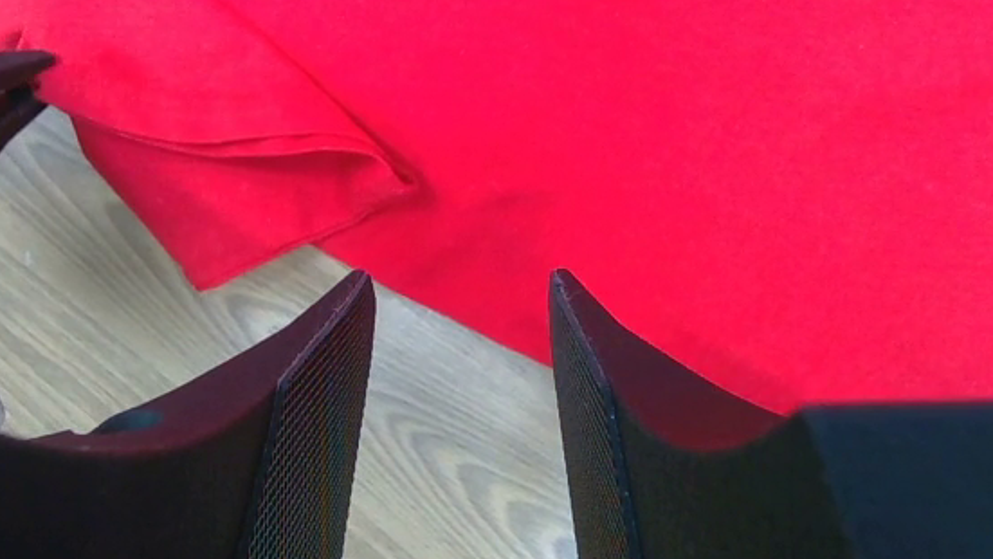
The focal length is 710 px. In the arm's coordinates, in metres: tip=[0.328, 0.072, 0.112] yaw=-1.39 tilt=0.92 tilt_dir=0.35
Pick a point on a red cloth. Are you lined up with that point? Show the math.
Red cloth: pixel (683, 31)
Spot straight below the gripper: (529, 257)
Offset right in the picture ≈ 0.053 m
Offset up in the picture ≈ 0.074 m
Picture right, in the arm's axes = (cos(yaw), sin(yaw)) = (cos(-1.39), sin(-1.39)) = (0.180, -0.984)
Picture up, in the arm's axes = (-sin(yaw), cos(yaw)) = (0.984, 0.180)
Move = offset right × picture right + offset up × picture up = 0.053 × (0.180, -0.984) + 0.074 × (0.984, 0.180) = (0.082, -0.039) m
Target = tip + move = (0.328, 0.072) + (0.082, -0.039) = (0.410, 0.033) m
Length of the move = √(0.082² + (-0.039)²) = 0.091 m
Lined up (within 0.02 m)? 0.091 ≥ 0.02, so no
